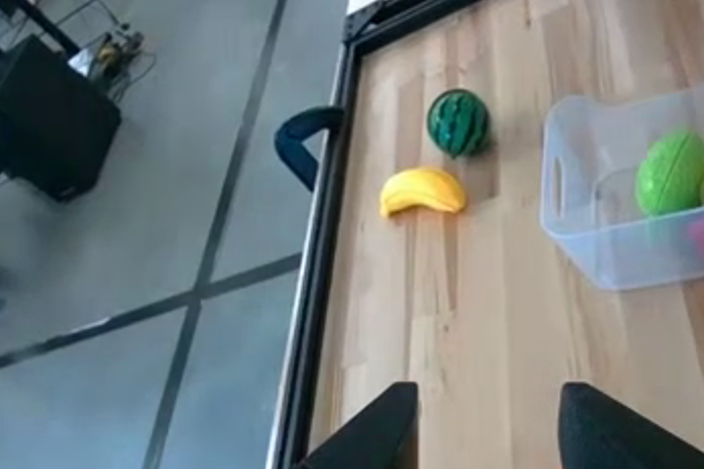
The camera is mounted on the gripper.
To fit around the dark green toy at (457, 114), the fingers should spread 0.059m.
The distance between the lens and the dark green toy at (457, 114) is 0.609m.
